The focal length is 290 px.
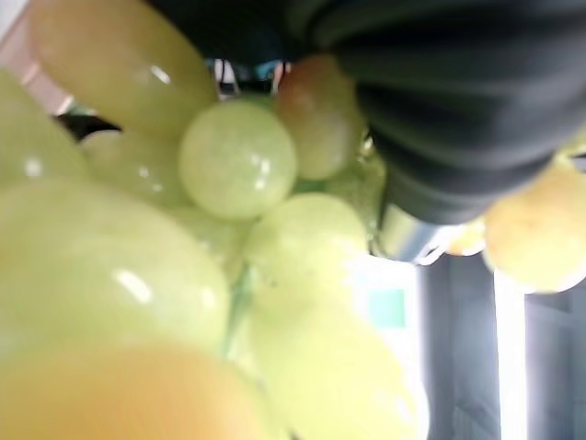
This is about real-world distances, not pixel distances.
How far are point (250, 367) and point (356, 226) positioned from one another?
0.04m

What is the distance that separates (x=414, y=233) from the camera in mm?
82

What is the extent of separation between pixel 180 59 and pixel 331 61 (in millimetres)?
34

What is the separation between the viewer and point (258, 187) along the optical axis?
0.07m

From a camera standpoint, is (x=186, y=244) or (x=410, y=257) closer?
(x=186, y=244)

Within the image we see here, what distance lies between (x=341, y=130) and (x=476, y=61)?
31 millimetres

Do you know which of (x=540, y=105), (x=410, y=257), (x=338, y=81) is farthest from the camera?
(x=410, y=257)

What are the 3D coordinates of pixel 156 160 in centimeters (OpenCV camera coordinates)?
(-3.5, -1.5, 7.6)

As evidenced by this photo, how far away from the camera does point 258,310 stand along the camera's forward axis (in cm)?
7.2

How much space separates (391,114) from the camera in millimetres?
59

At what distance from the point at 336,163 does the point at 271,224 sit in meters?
0.02

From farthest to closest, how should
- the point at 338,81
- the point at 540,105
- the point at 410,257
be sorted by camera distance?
the point at 410,257
the point at 338,81
the point at 540,105

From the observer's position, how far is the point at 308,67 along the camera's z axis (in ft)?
0.22

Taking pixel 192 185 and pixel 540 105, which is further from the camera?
pixel 192 185

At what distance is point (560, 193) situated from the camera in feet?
0.28

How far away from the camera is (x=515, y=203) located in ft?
0.30

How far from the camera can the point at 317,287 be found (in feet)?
0.23

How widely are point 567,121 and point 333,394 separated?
0.220 feet

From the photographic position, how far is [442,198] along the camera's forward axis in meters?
0.07

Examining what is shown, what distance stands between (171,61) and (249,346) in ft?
0.22

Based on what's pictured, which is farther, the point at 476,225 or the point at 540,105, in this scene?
the point at 476,225

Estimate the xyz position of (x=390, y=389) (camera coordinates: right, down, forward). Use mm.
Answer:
(20, 36, 58)

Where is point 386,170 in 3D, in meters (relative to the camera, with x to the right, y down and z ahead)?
(0.023, -0.012, 0.071)
